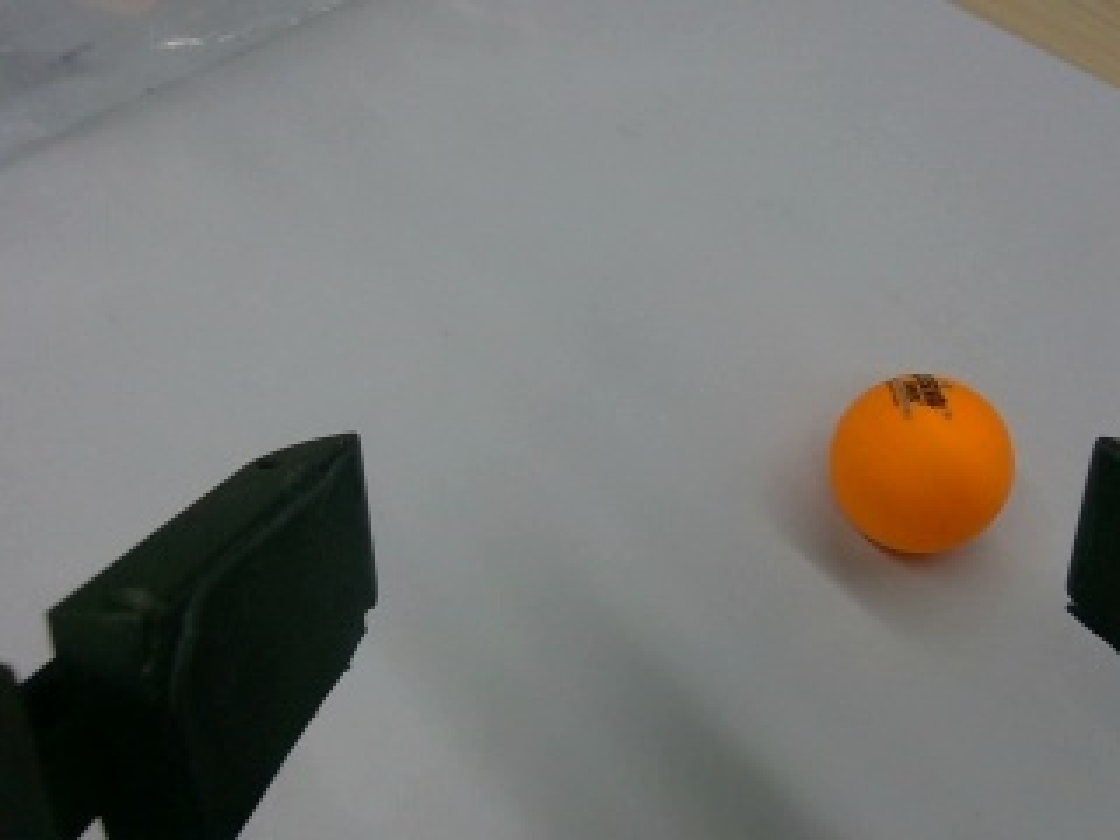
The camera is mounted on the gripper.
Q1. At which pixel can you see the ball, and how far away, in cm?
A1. (922, 463), 16 centimeters

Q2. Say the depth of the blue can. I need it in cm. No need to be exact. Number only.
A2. No blue can in this image

